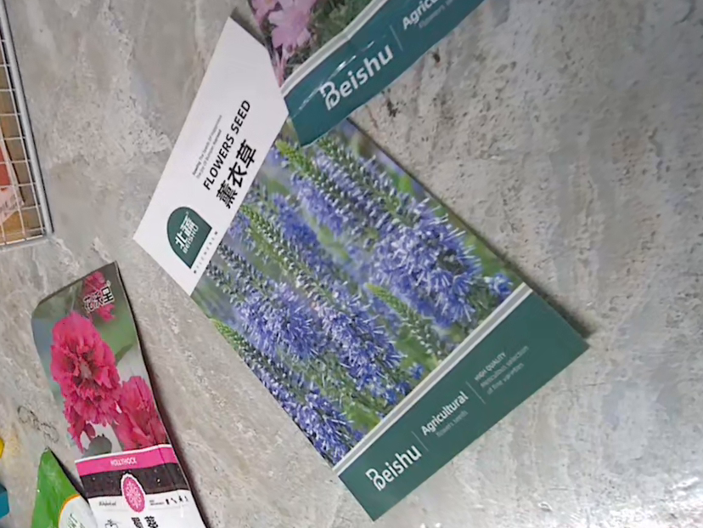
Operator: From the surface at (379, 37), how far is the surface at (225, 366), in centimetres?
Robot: Best guess: 15.2 centimetres.
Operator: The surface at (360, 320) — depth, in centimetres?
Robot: The depth is 24.1 centimetres.
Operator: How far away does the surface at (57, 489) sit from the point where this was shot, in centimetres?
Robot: I'd say 37.9 centimetres.
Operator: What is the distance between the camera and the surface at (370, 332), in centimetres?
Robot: It's roughly 23.9 centimetres from the lens.
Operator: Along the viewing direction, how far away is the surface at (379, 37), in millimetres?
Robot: Around 212 millimetres.
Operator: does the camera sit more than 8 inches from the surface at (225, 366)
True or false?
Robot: true
